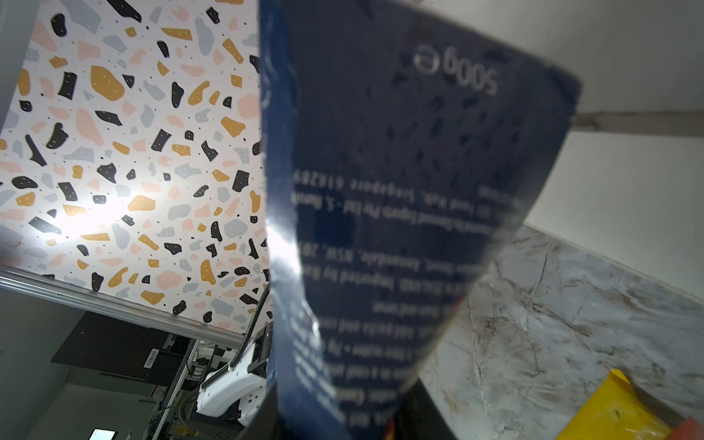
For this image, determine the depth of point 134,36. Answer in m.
Approximately 0.512 m.

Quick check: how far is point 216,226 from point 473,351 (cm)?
Somewhere around 66.3 cm.

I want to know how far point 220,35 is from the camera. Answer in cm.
Estimated at 54.0 cm.

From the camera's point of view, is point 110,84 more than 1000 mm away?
No

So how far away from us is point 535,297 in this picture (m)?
0.406 m from the camera.

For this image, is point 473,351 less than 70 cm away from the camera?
Yes

